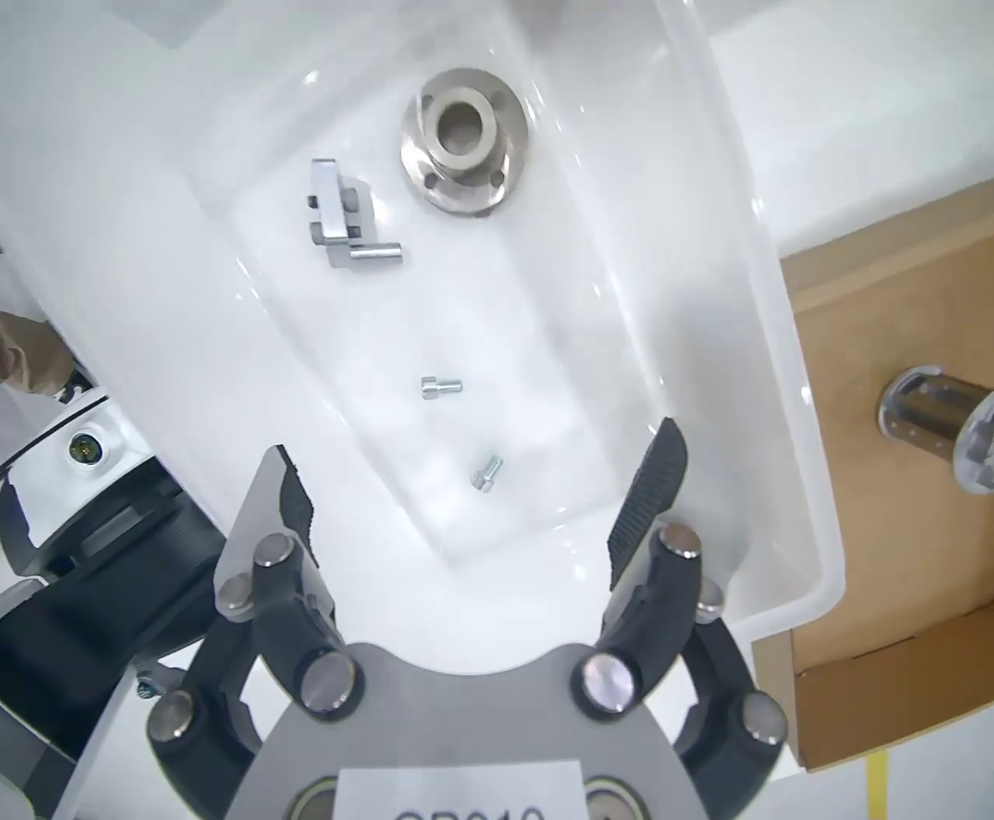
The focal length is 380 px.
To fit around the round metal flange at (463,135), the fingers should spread 2 inches.
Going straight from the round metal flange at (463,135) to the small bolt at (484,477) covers 7 inches.
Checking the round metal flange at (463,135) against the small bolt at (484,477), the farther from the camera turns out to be the small bolt.
